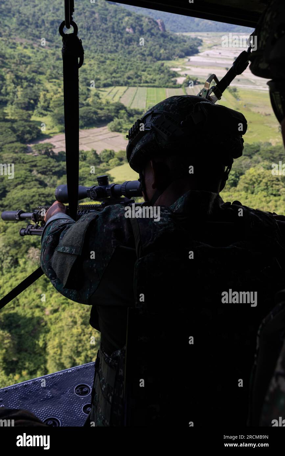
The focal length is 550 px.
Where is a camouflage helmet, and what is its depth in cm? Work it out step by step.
Pixel: (186, 129)
Endpoints: (126, 136), (246, 123)
Size in the image = sqrt((246 - 126)**2 + (136 - 123)**2) = 121 px
Real size ~ 27.4 cm
Depth = focal length * real size / size in the image = 550 * 27.4 / 121 = 124.5 cm
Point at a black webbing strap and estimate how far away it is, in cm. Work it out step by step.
Pixel: (71, 111)
Endpoints: (71, 20), (74, 218)
Size in the image = sqrt((74 - 71)**2 + (218 - 20)**2) = 198 px
Real size ~ 53.2 cm
Depth = focal length * real size / size in the image = 550 * 53.2 / 198 = 147.8 cm
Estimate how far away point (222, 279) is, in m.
1.06
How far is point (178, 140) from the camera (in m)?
1.21
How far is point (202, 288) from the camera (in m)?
1.06
